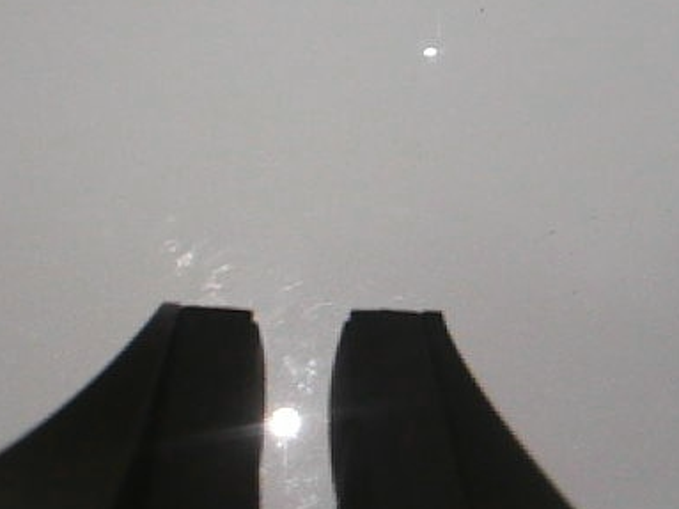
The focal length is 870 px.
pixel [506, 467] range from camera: 85mm
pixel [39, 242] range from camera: 465mm
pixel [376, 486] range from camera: 81mm
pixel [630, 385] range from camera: 394mm
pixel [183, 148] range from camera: 509mm
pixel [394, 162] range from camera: 493mm
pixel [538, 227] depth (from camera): 456mm
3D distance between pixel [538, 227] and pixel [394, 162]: 89mm
